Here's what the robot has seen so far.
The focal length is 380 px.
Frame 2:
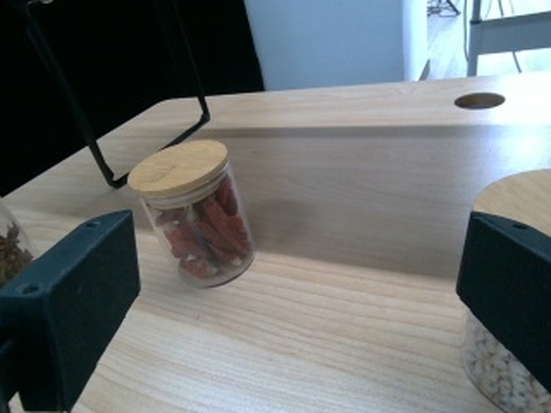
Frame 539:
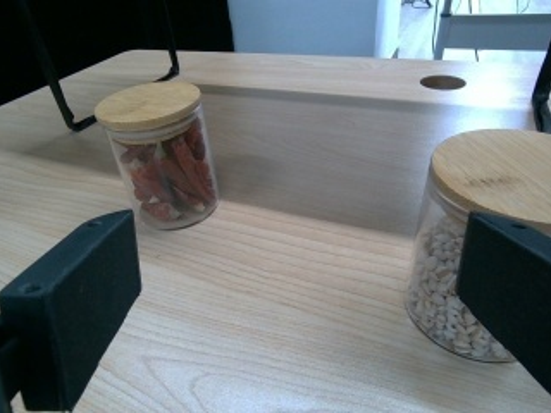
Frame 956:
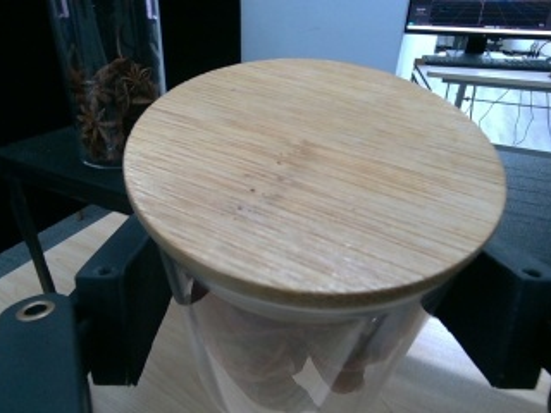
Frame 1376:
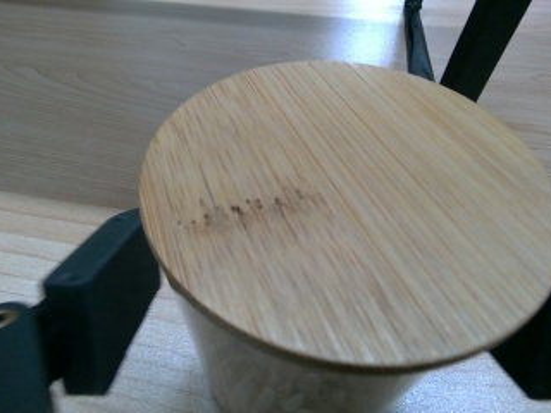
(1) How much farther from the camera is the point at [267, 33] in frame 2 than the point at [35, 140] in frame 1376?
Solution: 176 cm
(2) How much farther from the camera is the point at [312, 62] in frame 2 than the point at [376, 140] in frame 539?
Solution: 163 cm
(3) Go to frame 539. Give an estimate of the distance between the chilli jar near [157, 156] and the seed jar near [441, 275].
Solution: 17 cm
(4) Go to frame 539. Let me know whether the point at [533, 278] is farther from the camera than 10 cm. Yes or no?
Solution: no
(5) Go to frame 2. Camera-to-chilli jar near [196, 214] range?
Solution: 24 cm
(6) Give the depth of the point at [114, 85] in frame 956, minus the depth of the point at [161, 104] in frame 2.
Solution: -53 cm
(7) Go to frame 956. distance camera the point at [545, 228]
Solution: 21 cm
